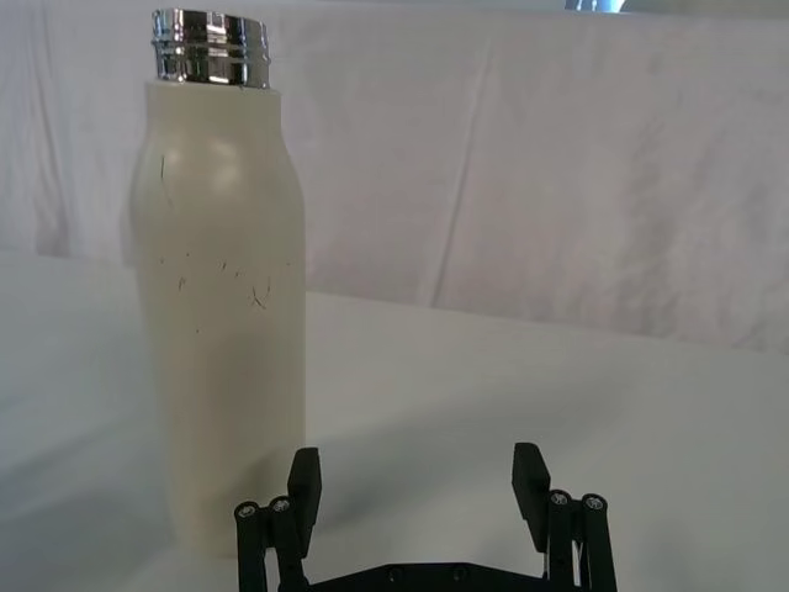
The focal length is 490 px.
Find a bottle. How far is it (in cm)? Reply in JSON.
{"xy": [217, 204], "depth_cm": 16.4}
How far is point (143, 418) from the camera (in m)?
0.321
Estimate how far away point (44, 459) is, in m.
0.278
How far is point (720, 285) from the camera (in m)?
0.525
